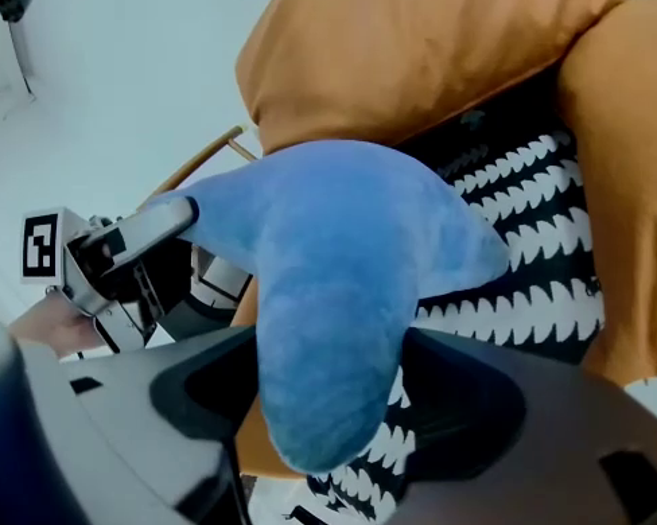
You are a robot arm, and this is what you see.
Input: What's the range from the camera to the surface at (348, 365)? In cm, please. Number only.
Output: 7.3
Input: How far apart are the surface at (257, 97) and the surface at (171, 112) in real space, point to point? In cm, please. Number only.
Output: 57.9
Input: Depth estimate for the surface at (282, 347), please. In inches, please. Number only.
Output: 2.9
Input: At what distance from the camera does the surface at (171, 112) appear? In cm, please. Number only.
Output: 50.8
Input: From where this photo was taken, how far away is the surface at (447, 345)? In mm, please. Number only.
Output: 64
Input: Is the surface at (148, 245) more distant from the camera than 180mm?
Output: nope
